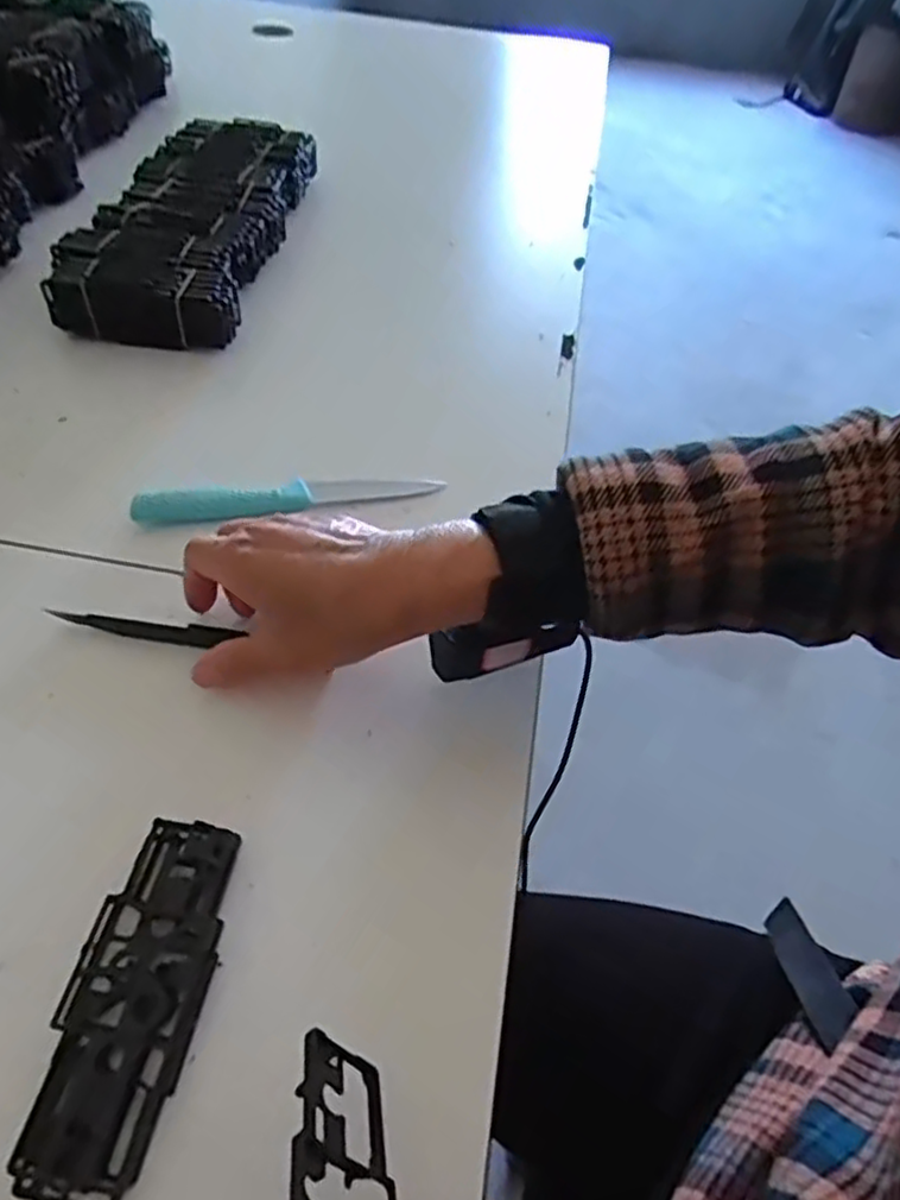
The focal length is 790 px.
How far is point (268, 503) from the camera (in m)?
0.461
